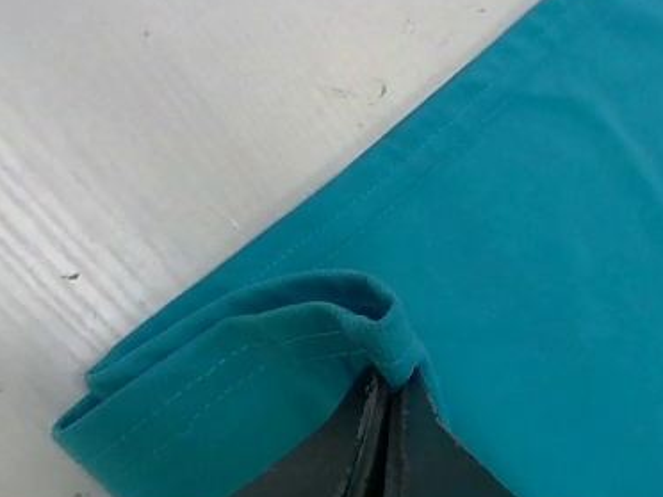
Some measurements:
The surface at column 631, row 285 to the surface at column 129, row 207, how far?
~189 mm
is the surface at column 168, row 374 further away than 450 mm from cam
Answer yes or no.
No
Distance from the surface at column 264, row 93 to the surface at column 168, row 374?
~88 mm
